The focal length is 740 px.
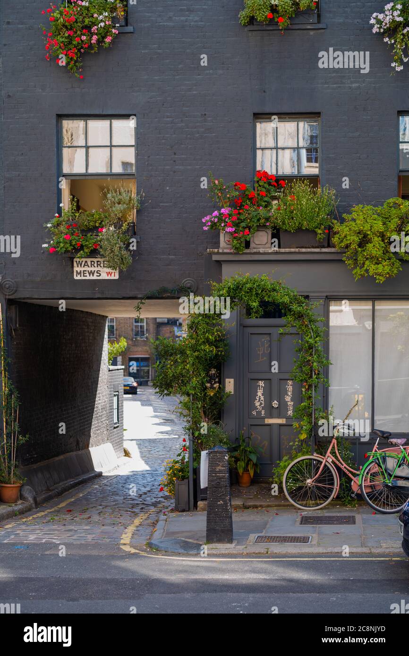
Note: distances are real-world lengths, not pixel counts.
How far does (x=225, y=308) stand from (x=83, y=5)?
589cm

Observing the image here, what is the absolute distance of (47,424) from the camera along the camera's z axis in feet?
51.7

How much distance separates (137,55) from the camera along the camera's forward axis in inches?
507

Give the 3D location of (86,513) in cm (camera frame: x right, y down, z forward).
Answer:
(-207, 324, 1288)

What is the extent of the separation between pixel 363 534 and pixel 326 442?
2.59 meters

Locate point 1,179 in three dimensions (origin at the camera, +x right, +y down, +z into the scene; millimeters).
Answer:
(-3593, -2631, 13062)

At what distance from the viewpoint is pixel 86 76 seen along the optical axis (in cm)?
1296

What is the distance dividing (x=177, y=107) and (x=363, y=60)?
3293 mm

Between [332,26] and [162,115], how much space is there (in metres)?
3.31

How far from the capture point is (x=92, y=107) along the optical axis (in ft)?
42.5

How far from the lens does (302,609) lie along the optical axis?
6391 mm

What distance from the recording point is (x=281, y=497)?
11.5 metres

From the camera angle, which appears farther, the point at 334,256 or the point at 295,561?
the point at 334,256

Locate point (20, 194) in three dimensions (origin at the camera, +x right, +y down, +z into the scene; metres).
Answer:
(-3.26, -2.36, 13.02)

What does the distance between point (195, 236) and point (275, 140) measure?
7.17 feet

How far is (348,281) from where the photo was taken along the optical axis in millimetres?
12070

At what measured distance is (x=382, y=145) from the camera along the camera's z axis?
12609 mm

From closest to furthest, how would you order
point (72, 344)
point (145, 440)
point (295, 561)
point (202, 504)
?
point (295, 561) < point (202, 504) < point (72, 344) < point (145, 440)

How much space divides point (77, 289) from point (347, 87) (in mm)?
5855

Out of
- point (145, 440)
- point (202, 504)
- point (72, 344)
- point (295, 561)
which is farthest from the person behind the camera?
point (145, 440)

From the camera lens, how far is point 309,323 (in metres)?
11.5

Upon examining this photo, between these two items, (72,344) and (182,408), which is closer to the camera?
(182,408)

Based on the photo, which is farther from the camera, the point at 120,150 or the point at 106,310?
the point at 106,310
